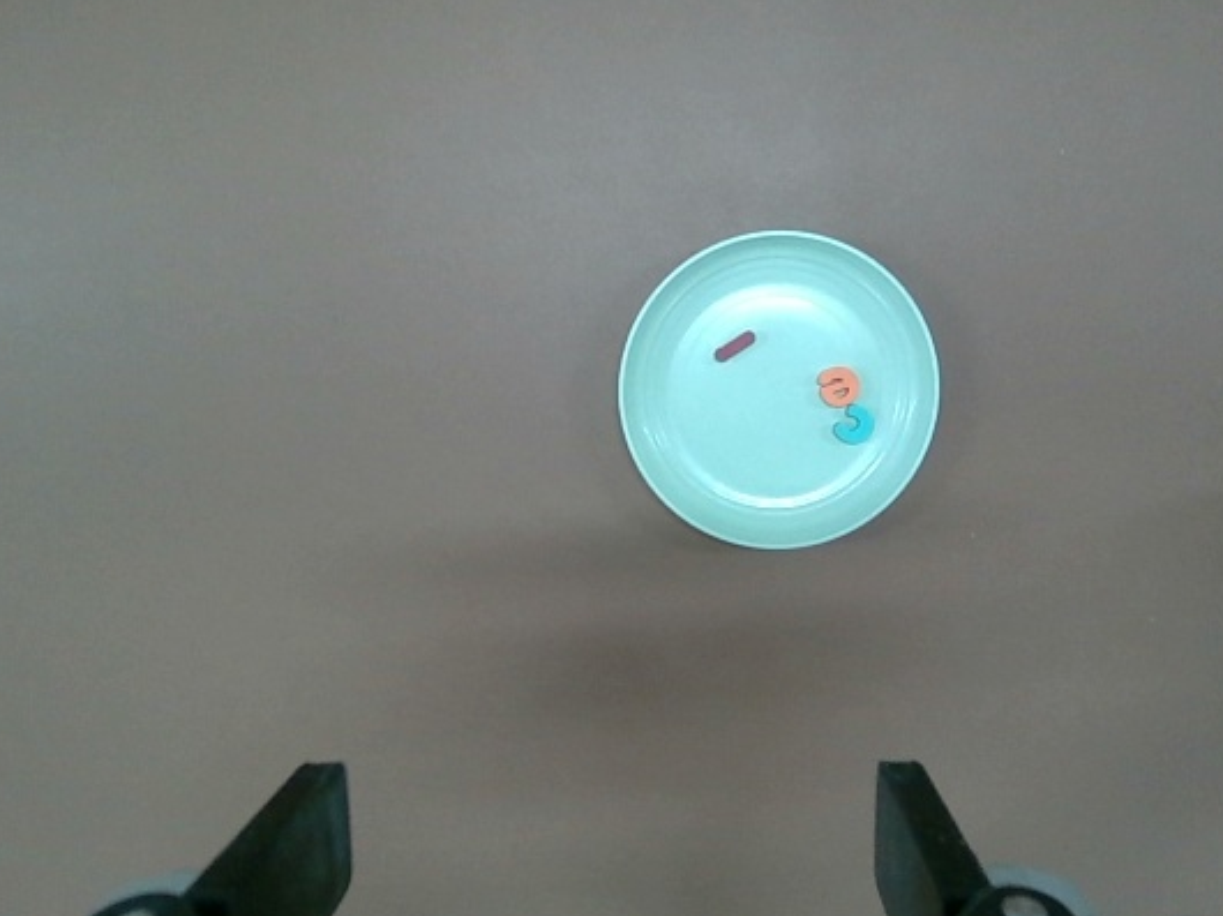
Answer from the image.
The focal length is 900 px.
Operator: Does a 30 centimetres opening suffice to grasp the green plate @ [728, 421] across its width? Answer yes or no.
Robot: Yes
